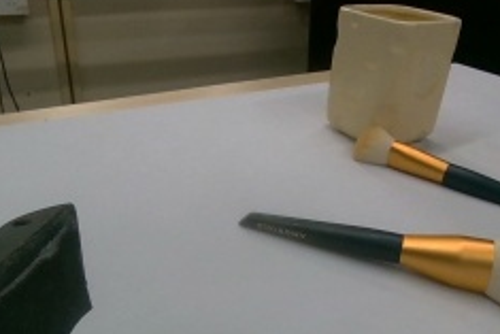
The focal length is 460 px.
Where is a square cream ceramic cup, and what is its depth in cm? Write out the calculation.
Position in the image: (396, 41)
Opposite edges: (333, 65), (445, 81)
Size in the image = √((445 - 333)² + (81 - 65)²) = 113 px
Real size ≈ 9.5 cm
Depth = focal length · real size / size in the image = 460 · 9.5 / 113 = 38.7 cm
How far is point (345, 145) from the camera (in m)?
0.412
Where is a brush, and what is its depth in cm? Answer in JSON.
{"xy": [377, 149], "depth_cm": 37.3}
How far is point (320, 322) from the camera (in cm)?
22.4
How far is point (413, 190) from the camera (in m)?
0.345
